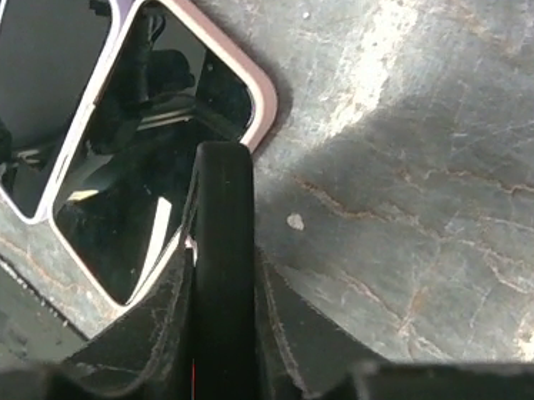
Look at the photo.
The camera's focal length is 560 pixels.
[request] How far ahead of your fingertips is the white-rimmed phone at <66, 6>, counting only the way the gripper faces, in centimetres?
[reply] approximately 14.2 centimetres
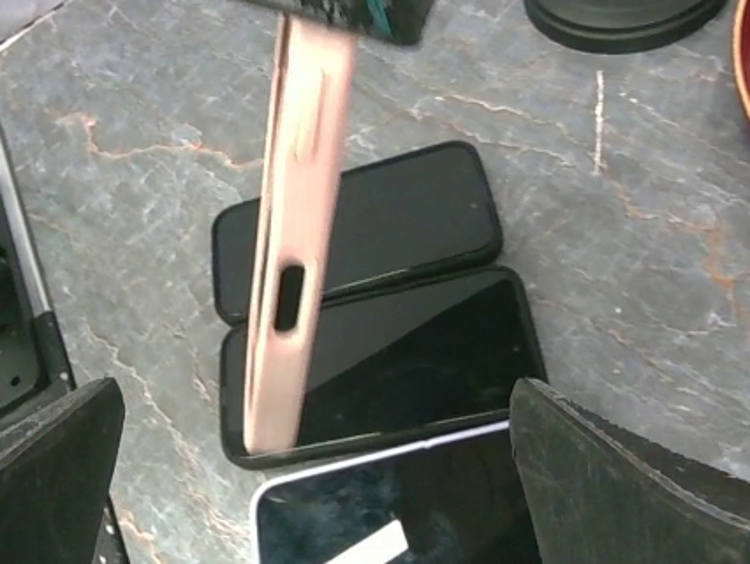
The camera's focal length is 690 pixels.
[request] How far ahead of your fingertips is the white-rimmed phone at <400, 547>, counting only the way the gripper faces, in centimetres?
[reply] approximately 2.3 centimetres
